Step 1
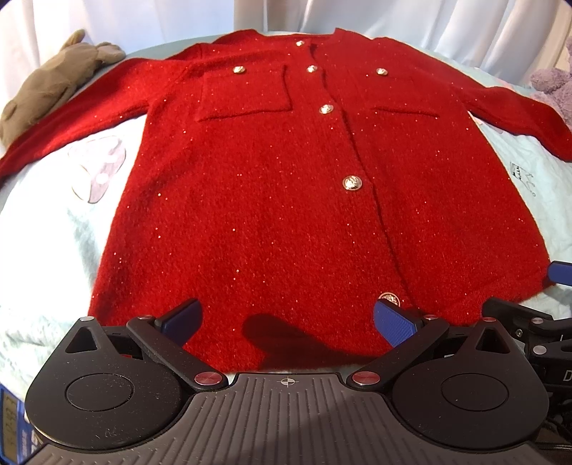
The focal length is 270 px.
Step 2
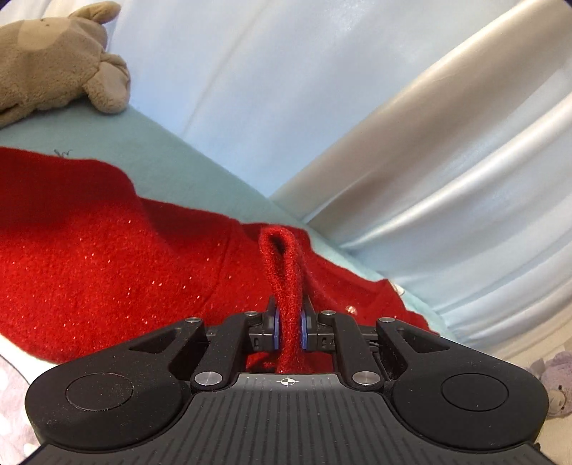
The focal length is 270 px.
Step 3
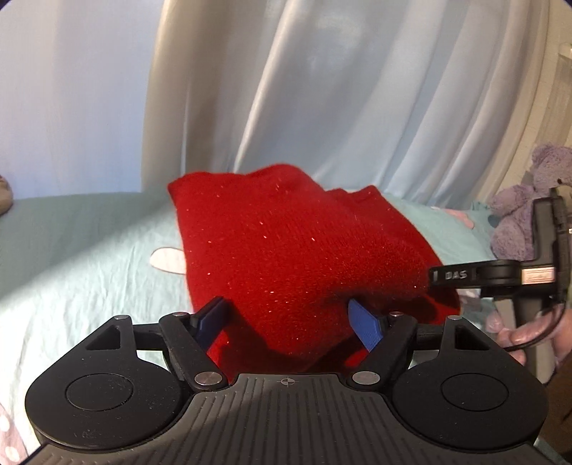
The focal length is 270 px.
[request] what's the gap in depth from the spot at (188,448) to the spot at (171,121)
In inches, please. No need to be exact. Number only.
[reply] 12
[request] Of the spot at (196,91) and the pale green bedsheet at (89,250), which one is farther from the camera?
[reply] spot at (196,91)
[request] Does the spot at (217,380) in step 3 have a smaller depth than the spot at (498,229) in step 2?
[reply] Yep
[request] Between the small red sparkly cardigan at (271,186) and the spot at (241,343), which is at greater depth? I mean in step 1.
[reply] small red sparkly cardigan at (271,186)
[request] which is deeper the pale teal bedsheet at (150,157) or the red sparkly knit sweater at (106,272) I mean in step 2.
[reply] pale teal bedsheet
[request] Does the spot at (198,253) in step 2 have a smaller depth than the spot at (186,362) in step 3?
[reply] Nope
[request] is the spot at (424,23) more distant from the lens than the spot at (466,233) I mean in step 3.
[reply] Nope
